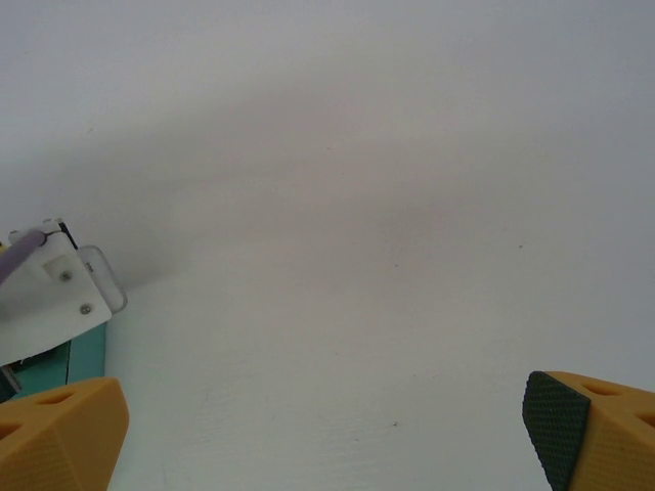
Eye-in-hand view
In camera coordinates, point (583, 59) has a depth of 11.4 inches.
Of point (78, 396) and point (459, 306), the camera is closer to point (78, 396).
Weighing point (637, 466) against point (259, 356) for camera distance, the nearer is point (637, 466).
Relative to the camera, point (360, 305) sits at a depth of 10.1 inches.
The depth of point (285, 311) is 10.3 inches.
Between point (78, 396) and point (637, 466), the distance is 4.0 inches.
